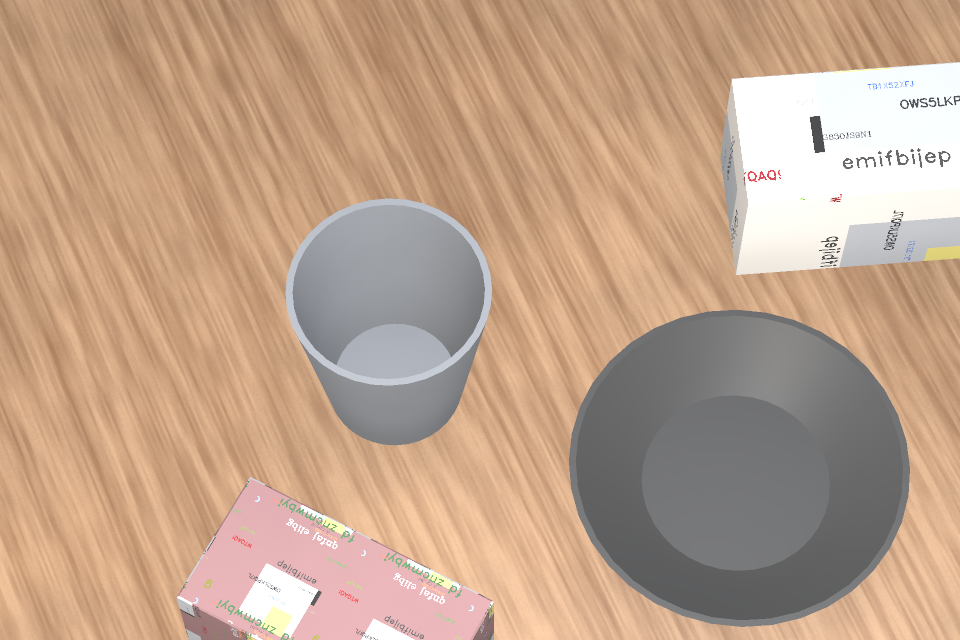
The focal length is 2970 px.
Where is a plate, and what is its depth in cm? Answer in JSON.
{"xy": [739, 468], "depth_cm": 131.7}
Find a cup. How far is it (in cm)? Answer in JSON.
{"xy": [390, 315], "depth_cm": 134.1}
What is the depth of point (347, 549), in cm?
122.8
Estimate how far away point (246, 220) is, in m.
1.373
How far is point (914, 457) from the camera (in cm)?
132.4
